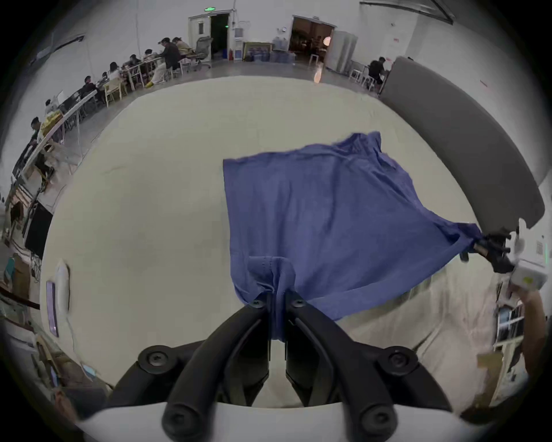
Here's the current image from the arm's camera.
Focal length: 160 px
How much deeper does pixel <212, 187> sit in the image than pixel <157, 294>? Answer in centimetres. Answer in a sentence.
The distance from the camera to pixel <212, 187> minus the distance to pixel <157, 294> comes out to 10.5 cm.
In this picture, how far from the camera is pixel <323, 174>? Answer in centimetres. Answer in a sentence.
The distance between the camera and pixel <323, 174> comes out to 36.1 cm.
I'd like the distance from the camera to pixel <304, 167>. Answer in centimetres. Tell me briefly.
In camera coordinates, pixel <304, 167> has a depth of 36.8 cm.
